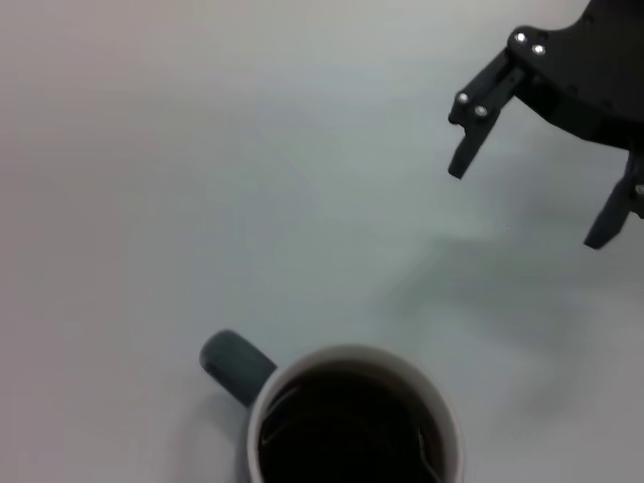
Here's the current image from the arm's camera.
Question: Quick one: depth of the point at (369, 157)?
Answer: 38.2 centimetres

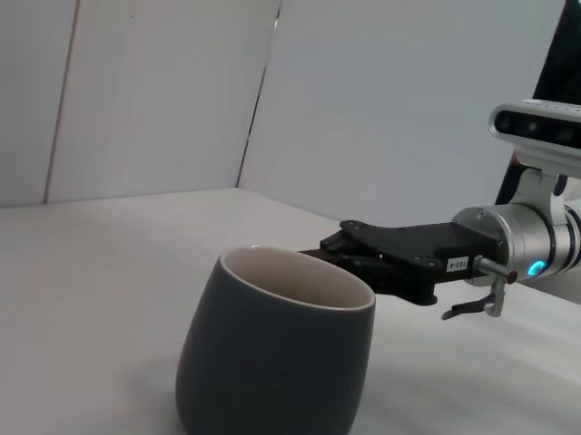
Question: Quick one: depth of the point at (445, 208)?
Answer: 80.1 centimetres

